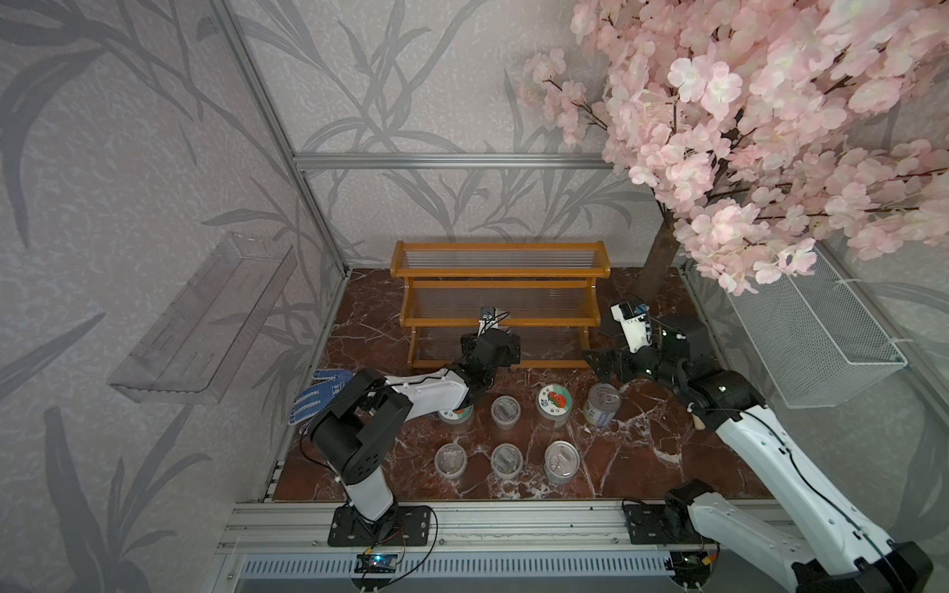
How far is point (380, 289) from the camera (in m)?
1.18
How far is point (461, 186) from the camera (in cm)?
104.6
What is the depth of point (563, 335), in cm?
106.3
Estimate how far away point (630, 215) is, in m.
1.13
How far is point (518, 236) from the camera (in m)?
1.19
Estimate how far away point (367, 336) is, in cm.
105.9
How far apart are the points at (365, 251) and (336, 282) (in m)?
0.15
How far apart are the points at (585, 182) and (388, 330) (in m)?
0.72
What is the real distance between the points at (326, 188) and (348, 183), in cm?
6.6
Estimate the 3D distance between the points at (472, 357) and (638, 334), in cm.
31.5
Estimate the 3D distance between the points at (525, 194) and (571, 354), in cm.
48.3
